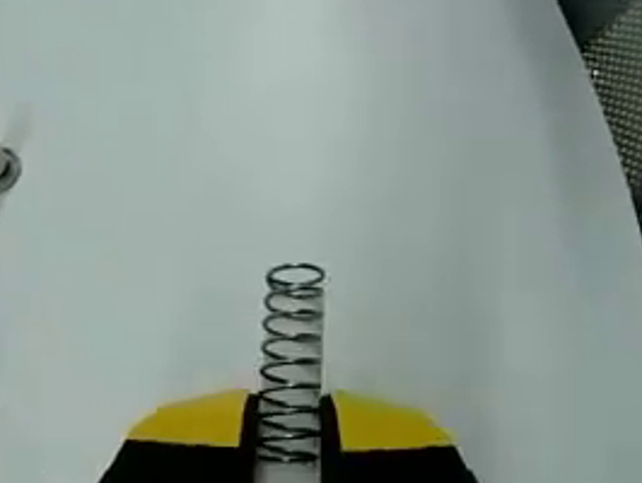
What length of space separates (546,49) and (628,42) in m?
0.053

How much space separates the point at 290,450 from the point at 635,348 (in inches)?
4.32

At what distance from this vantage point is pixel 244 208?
0.495 ft

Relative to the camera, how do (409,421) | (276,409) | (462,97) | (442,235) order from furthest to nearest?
(462,97), (442,235), (276,409), (409,421)

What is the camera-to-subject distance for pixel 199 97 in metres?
0.167

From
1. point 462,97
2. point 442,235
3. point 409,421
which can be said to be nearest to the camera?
point 409,421

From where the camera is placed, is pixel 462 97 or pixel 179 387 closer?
pixel 179 387

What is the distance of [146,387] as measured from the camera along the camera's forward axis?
0.127 meters

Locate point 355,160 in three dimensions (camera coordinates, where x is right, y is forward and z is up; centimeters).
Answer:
(1.1, 16.1, 2.6)

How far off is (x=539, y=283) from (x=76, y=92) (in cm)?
17.1

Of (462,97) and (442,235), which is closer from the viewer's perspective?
(442,235)

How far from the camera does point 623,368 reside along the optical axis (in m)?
0.136

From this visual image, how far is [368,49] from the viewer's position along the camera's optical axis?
182mm

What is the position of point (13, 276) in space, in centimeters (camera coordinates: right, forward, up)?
(-9.3, 13.6, -1.4)

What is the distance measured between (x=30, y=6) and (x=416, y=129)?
178mm

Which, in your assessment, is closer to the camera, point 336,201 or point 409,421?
point 409,421

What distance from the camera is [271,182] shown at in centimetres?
15.6

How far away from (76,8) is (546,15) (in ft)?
0.695

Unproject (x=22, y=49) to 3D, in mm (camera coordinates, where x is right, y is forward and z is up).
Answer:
(-124, 173, 75)

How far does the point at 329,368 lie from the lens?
0.133 meters

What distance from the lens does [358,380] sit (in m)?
0.132

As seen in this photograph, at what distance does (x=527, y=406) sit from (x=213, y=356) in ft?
0.288

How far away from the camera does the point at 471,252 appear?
0.492ft
